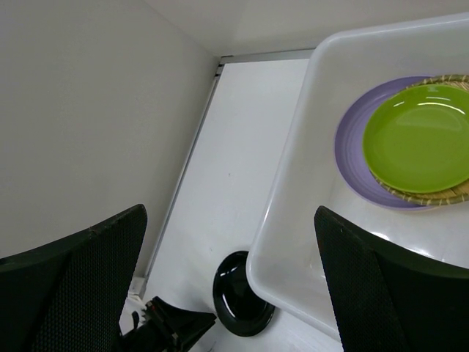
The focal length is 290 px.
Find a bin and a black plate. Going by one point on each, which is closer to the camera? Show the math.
Bin: at (293, 161), depth ≈ 41.9 cm
Black plate: at (238, 293), depth ≈ 54.9 cm
Comparison: 41.9 < 54.9
Closer: bin
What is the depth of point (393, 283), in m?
0.071
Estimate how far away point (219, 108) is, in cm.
74.0
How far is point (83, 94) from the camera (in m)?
0.610
